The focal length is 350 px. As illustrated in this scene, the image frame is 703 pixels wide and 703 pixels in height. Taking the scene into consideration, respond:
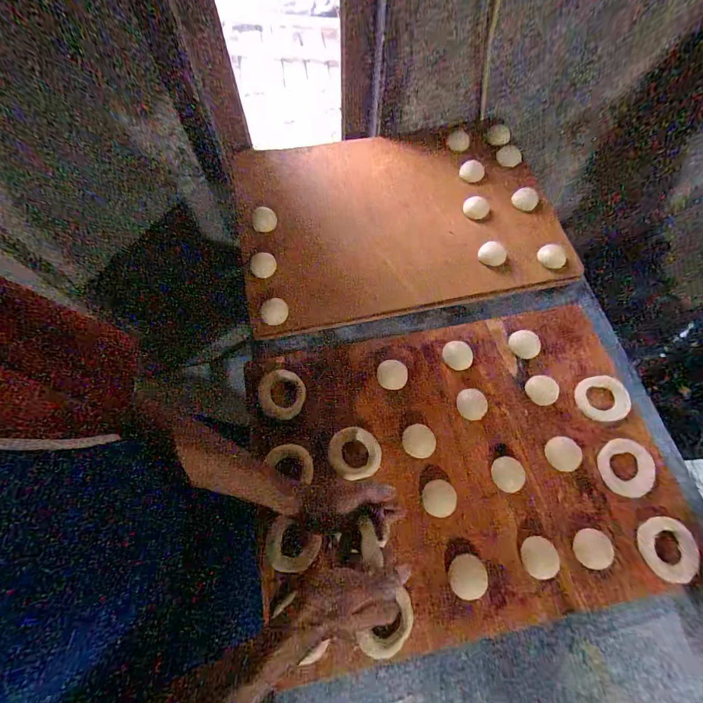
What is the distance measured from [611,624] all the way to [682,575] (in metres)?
0.12

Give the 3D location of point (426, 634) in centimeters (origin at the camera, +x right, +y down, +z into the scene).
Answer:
(9.3, 35.2, 42.8)

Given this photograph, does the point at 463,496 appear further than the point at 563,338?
No

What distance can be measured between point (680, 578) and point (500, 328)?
1.328ft

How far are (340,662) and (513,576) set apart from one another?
240 millimetres

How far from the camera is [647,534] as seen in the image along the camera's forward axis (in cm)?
47.4

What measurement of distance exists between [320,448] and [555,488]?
0.34 metres

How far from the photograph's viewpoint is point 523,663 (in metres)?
0.41

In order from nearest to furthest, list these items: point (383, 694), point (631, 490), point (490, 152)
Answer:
point (383, 694) < point (631, 490) < point (490, 152)

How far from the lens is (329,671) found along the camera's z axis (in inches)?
16.14

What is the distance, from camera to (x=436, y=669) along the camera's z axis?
41.5 centimetres

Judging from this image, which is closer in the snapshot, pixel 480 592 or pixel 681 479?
pixel 480 592

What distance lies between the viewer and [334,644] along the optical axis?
419 mm

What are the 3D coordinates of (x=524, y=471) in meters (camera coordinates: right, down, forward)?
(0.250, 0.173, 0.500)

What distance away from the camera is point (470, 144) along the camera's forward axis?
700 mm

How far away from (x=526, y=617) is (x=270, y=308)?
0.55 metres

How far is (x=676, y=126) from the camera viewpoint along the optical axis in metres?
0.53

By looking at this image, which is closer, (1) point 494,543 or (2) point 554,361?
(1) point 494,543

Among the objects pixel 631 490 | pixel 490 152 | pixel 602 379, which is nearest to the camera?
pixel 631 490

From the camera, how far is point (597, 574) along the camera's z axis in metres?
0.45

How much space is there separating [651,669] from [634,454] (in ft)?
0.85

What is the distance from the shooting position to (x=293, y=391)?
0.55m

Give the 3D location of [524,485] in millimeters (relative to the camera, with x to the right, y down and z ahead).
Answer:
(246, 191, 492)
